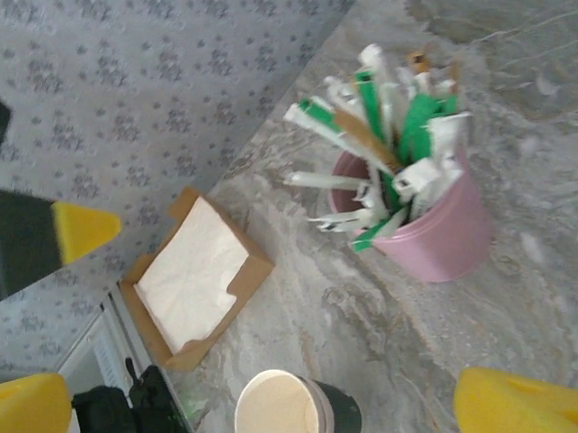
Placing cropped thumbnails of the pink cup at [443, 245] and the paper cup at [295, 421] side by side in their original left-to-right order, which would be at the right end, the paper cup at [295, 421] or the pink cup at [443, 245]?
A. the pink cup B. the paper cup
A
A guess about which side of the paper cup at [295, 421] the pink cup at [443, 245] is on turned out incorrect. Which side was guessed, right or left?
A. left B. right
A
